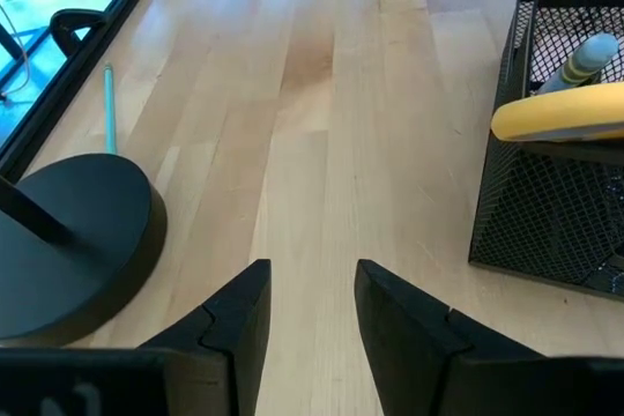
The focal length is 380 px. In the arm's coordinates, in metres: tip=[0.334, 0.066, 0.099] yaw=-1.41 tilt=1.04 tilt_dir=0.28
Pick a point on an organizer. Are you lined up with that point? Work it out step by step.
Organizer: pixel (561, 214)
Where the gripper would land, going straight down: (345, 380)
Offset right in the picture ≈ 0.102 m
Offset up in the picture ≈ 0.045 m
Picture right, in the arm's axes = (cos(yaw), sin(yaw)) = (cos(-1.41), sin(-1.41)) = (0.160, -0.987)
Picture up, in the arm's axes = (-sin(yaw), cos(yaw)) = (0.987, 0.160)
Move = offset right × picture right + offset up × picture up = 0.102 × (0.160, -0.987) + 0.045 × (0.987, 0.160) = (0.061, -0.093) m
Target = tip + move = (0.334, 0.066) + (0.061, -0.093) = (0.395, -0.027) m
Length of the move = √(0.061² + (-0.093)²) = 0.111 m
Lined up (within 0.02 m)? 0.111 ≥ 0.02, so no
